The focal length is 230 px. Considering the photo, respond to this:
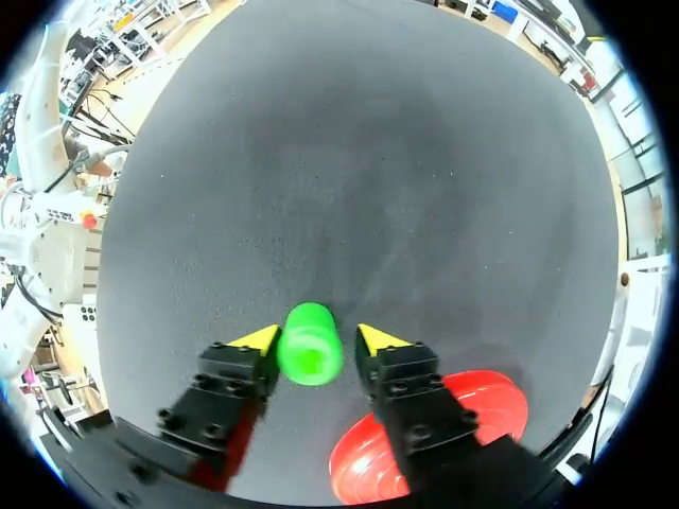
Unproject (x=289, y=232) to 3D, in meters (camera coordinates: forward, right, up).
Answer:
(0.132, -0.022, 0.009)

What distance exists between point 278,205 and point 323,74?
117 millimetres

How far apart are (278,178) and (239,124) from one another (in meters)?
0.063

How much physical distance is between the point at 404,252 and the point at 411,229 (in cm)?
1.4

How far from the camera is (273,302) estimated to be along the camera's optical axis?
129mm

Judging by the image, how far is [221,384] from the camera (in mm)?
63

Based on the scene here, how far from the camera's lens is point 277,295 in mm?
129

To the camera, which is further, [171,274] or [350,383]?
[171,274]

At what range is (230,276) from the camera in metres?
0.134

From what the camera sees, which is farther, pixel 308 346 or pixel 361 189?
pixel 361 189

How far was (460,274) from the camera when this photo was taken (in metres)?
0.118

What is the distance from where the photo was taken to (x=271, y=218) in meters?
0.134

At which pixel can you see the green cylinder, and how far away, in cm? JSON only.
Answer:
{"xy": [310, 341], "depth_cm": 7.5}

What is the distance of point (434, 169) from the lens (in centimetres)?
12.6

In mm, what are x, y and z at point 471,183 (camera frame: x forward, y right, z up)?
(122, 96, 42)

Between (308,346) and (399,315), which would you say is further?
(399,315)

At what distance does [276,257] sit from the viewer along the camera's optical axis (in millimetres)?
131

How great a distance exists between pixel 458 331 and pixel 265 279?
124mm
